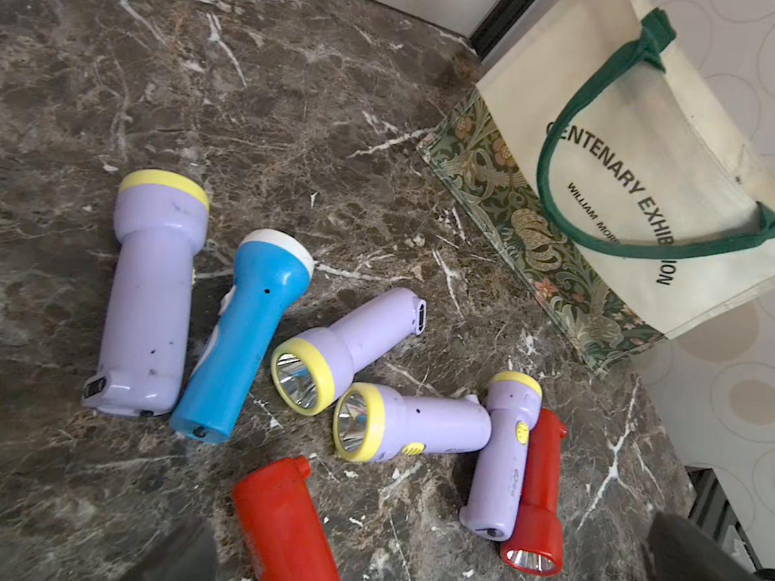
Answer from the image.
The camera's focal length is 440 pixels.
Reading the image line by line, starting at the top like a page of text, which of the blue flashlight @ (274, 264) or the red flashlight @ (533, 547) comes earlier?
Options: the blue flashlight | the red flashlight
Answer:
the blue flashlight
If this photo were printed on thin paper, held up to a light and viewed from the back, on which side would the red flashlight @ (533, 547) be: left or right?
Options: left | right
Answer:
left
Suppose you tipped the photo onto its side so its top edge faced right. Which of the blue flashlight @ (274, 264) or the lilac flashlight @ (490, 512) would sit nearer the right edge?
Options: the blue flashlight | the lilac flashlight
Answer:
the blue flashlight
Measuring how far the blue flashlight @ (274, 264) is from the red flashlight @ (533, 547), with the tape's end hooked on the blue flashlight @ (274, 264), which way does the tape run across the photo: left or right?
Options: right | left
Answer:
right
